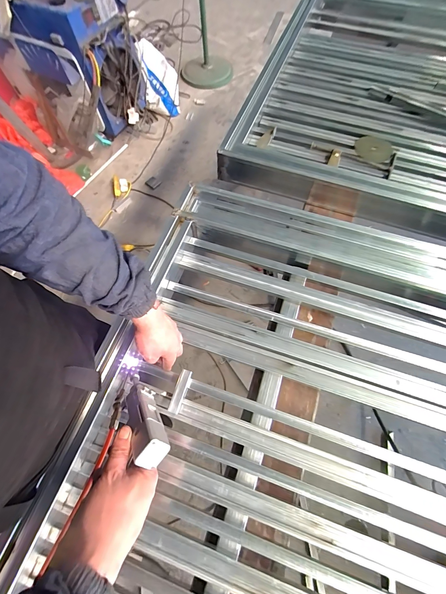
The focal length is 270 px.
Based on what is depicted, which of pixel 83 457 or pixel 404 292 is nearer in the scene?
pixel 83 457

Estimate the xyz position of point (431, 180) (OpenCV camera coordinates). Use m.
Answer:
(0.591, -0.332, 0.756)

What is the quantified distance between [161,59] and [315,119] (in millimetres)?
1603

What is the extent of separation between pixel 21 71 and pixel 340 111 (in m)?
2.07

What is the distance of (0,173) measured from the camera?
0.26 metres

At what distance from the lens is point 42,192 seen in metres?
0.29

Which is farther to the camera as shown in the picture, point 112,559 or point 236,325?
point 236,325

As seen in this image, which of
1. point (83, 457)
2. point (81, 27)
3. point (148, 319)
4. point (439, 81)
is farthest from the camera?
point (81, 27)

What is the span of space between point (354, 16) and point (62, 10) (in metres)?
1.32

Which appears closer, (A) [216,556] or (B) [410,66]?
(A) [216,556]

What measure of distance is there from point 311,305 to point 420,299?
24.7cm

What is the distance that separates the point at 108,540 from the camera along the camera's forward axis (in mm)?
281

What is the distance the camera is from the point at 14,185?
273 mm

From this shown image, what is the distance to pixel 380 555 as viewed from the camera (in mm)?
435

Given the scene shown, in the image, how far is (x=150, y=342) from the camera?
0.44 metres

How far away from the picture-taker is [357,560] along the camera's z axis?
1.419 feet

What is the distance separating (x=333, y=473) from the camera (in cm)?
48.0

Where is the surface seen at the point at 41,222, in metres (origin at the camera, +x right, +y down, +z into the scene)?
(-0.204, -0.084, 0.300)

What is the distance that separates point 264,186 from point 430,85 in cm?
69.5

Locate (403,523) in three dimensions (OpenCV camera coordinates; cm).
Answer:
(30.4, 38.3, 44.9)

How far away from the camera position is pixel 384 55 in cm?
96.1

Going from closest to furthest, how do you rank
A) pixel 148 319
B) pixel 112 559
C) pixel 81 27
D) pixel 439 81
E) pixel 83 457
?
1. pixel 112 559
2. pixel 148 319
3. pixel 83 457
4. pixel 439 81
5. pixel 81 27

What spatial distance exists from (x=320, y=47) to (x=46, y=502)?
5.024 ft
